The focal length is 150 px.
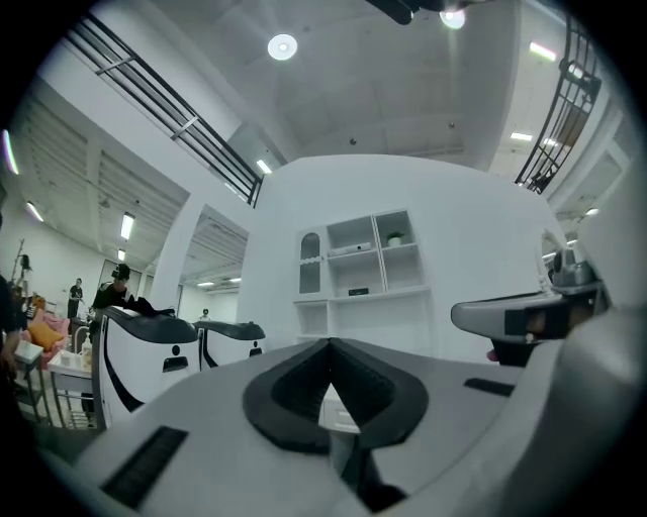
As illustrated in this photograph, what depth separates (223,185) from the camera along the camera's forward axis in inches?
66.48

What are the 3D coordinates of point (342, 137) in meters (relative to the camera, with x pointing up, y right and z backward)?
(2.970, 0.365, -3.104)

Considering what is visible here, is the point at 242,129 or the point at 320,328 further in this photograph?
the point at 242,129

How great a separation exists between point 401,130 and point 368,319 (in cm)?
403.8

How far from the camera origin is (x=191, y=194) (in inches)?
50.79

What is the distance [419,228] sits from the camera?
121.5 centimetres

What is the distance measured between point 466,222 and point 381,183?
956 mm

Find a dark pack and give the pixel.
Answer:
[359,292]

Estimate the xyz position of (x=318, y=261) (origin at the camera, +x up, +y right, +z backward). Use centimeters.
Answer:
(-0.8, -6.3, -118.0)

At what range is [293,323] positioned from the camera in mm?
1088

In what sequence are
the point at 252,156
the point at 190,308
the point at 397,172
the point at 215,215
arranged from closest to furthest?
the point at 397,172, the point at 215,215, the point at 252,156, the point at 190,308

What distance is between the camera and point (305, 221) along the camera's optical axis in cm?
172.0

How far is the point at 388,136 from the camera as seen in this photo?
285.5cm

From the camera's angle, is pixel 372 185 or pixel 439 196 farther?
pixel 372 185

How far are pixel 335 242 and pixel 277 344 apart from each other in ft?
3.672

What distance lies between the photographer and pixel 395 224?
1203mm

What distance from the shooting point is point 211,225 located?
6.958ft

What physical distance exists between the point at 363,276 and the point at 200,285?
610.3 centimetres
